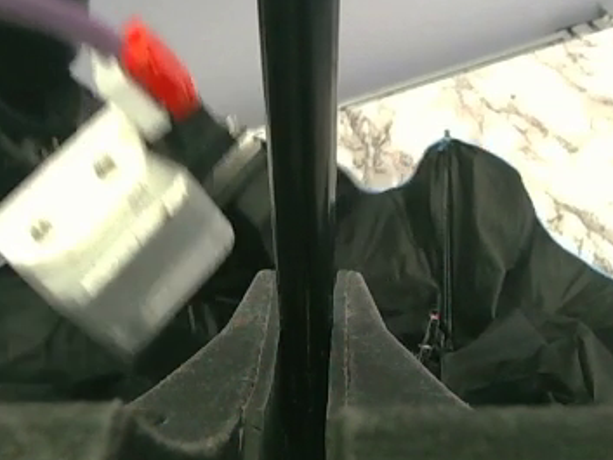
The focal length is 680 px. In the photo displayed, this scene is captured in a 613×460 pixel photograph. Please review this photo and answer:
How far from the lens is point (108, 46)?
6.47 inches

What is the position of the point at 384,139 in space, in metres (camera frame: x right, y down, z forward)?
(0.085, -0.098, 0.735)

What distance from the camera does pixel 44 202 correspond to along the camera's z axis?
6.28 inches

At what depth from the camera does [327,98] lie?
0.080 metres

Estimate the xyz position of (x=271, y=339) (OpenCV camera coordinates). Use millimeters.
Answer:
(-5, 16, 104)

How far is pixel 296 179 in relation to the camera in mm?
87

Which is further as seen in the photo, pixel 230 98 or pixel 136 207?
pixel 230 98

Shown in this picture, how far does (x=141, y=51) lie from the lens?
0.162 metres

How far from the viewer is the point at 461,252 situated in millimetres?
443

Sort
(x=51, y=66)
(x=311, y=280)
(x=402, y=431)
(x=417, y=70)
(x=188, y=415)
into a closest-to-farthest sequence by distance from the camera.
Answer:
(x=402, y=431), (x=188, y=415), (x=311, y=280), (x=51, y=66), (x=417, y=70)

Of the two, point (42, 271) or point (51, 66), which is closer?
point (42, 271)

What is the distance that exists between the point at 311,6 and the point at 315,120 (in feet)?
0.047

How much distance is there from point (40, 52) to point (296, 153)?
0.156m

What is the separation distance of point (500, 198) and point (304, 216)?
14.85 inches

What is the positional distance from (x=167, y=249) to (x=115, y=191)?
20 mm

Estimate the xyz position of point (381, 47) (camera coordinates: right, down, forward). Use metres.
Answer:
(0.089, -0.216, 0.794)

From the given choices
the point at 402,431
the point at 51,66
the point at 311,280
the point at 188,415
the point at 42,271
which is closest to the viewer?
the point at 402,431

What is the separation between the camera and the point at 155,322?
0.597 feet

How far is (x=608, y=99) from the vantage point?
0.721m

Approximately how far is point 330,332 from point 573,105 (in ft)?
2.292

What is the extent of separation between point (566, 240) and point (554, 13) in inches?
14.49

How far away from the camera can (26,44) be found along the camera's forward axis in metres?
0.205

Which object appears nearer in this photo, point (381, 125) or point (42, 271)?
point (42, 271)
